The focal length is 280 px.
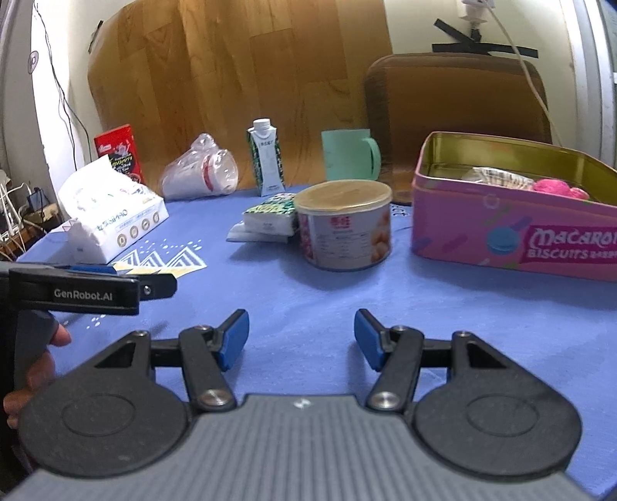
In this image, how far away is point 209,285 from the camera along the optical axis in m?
0.238

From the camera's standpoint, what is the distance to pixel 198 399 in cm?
5.7

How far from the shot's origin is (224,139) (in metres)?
0.569

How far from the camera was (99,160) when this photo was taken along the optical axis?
0.359m

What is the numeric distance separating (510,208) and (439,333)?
107 millimetres

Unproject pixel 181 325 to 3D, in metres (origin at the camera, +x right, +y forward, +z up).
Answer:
(-0.086, 0.194, -0.058)

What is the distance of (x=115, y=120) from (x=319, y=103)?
1.771 ft

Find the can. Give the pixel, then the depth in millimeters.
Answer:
[347,225], 211 millimeters

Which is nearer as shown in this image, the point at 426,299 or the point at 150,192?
the point at 426,299

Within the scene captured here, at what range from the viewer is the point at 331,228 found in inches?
8.44

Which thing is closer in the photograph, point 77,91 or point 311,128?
point 311,128

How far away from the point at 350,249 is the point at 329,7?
18.19 inches

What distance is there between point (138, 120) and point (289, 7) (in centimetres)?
44.5

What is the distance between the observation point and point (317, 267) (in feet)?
0.783

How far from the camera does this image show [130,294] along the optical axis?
0.141 meters

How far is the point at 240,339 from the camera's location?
0.390 feet

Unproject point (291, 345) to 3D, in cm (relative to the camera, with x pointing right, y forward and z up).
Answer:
(-0.5, 16.5, -5.8)

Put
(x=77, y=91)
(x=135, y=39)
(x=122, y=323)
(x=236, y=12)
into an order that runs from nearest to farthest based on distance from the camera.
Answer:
1. (x=122, y=323)
2. (x=236, y=12)
3. (x=135, y=39)
4. (x=77, y=91)
